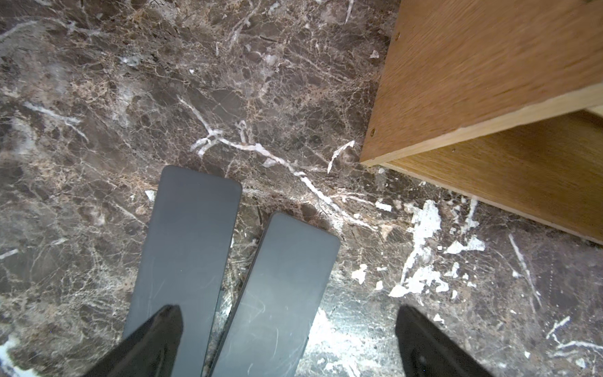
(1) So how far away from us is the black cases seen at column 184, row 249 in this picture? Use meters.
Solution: Approximately 0.184 meters
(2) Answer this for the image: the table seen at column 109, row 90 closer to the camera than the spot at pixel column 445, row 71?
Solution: No
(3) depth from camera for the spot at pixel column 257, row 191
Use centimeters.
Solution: Approximately 22.3 centimeters
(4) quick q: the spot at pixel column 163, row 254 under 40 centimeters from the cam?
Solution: Yes
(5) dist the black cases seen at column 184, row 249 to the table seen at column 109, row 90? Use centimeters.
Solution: Approximately 15.5 centimeters
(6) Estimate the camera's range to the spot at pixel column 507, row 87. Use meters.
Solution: Approximately 0.106 meters
